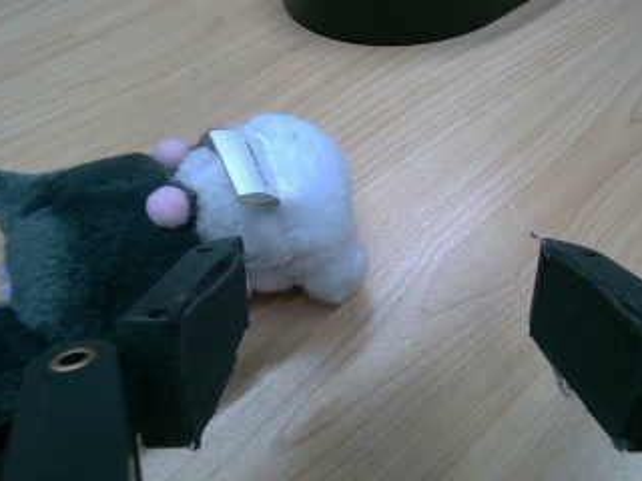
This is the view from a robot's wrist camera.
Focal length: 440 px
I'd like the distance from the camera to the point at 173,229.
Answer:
Roughly 4.6 inches.
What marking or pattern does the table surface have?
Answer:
It has a light wood-grain pattern of fine, flowing lines.
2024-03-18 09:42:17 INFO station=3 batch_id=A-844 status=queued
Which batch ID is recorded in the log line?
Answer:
The batch ID recorded is A-844.
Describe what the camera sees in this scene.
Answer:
Soft, furry plush material in dark green-grey and white, with small pink pom-poms and a white tag, lies on a light wooden surface. Black gripper jaws show at the lower left and the right edge. Part of a dark, rounded object is visible at the top.
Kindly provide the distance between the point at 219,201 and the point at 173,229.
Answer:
approx 0.6 inches
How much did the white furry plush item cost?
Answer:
The photo doesn't show its price, so I can't tell.
